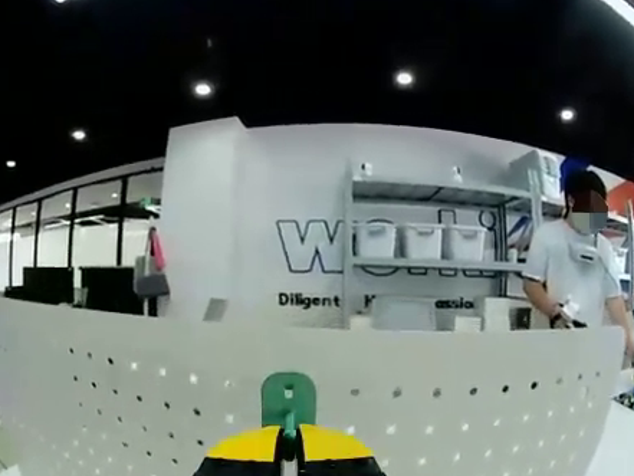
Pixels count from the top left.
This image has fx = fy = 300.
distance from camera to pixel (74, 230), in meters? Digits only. 3.36
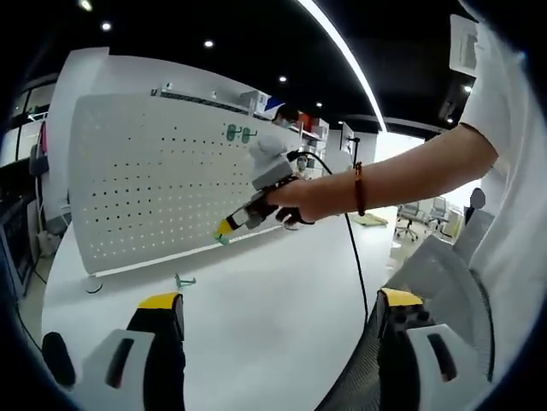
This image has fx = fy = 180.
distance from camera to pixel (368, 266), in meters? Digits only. 0.47
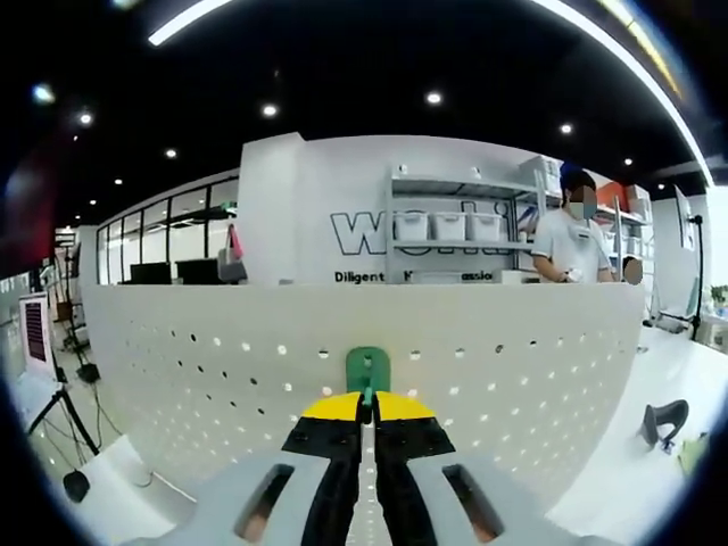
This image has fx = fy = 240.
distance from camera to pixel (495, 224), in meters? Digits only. 1.83
